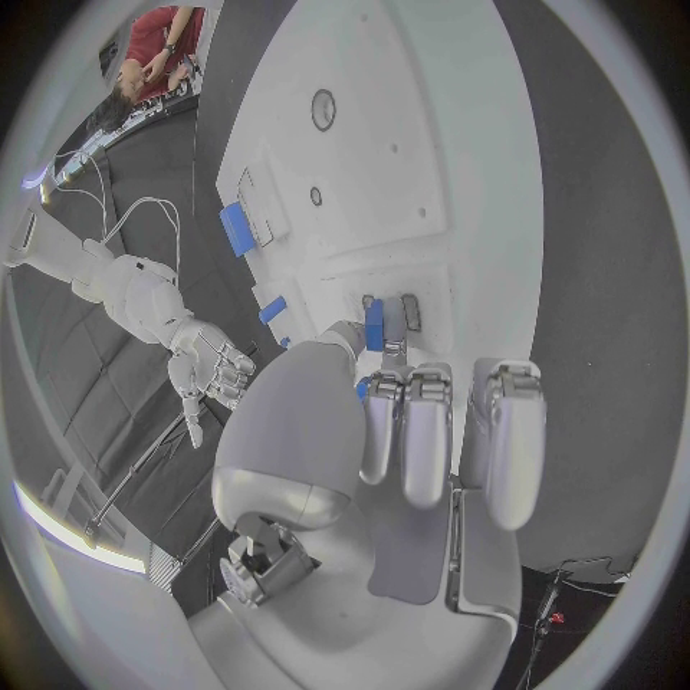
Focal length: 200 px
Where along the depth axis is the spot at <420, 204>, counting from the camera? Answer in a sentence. The z-distance from the camera to the spot at <420, 204> is 80 millimeters.
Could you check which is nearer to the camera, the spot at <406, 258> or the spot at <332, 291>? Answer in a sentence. Of the spot at <332, 291> and the spot at <406, 258>, the one nearer the lens is the spot at <406, 258>.
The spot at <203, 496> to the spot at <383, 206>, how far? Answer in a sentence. The Euclidean distance from the spot at <203, 496> to the spot at <383, 206> measures 1468 millimeters.
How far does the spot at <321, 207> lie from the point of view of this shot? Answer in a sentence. Measured from the camera, the spot at <321, 207> is 125 millimeters away.
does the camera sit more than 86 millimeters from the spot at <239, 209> yes
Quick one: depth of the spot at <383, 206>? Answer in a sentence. Seen from the camera, the spot at <383, 206> lies at a depth of 94 millimeters.
